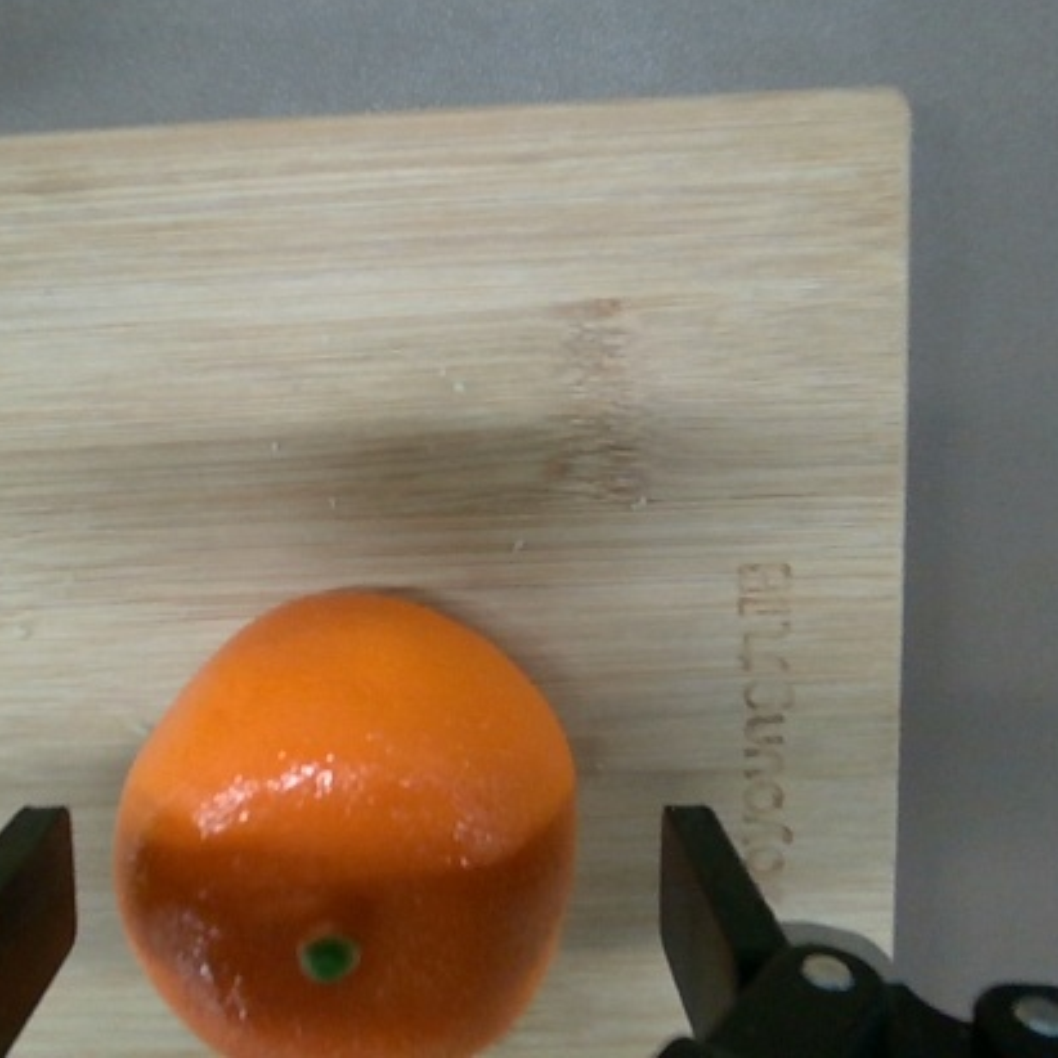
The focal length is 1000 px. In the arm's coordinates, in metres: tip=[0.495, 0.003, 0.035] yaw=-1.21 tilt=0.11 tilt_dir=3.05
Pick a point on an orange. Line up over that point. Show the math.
Orange: at (348, 814)
Going straight down, the gripper lands at: (370, 828)
Gap right in the picture ~ 0.000 m
Gap up in the picture ~ 0.016 m
Picture right, in the arm's axes = (cos(yaw), sin(yaw)) = (cos(-1.21), sin(-1.21)) = (0.353, -0.936)
Picture up, in the arm's axes = (-sin(yaw), cos(yaw)) = (0.936, 0.353)
Move = gap right * picture right + gap up * picture up = 0.000 * (0.353, -0.936) + 0.016 * (0.936, 0.353) = (0.015, 0.006) m
Target = tip + move = (0.495, 0.003) + (0.015, 0.006) = (0.510, 0.009) m
Length of the move = sqrt(0.015**2 + 0.006**2) = 0.016 m
Lined up before moving (within 0.02 m)? 0.016 < 0.02, so yes
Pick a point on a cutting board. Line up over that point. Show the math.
Cutting board: at (32, 413)
Going straight down, the gripper lands at: (370, 828)
Gap right in the picture ~ -0.064 m
Gap up in the picture ~ 0.067 m
Picture right, in the arm's axes = (cos(yaw), sin(yaw)) = (cos(-1.21), sin(-1.21)) = (0.353, -0.936)
Picture up, in the arm's axes = (-sin(yaw), cos(yaw)) = (0.936, 0.353)
Move = gap right * picture right + gap up * picture up = -0.064 * (0.353, -0.936) + 0.067 * (0.936, 0.353) = (0.040, 0.084) m
Target = tip + move = (0.495, 0.003) + (0.040, 0.084) = (0.535, 0.087) m
Length of the move = sqrt(0.040**2 + 0.084**2) = 0.093 m
Lined up before moving (within 0.02 m)? 0.093 >= 0.02, so no
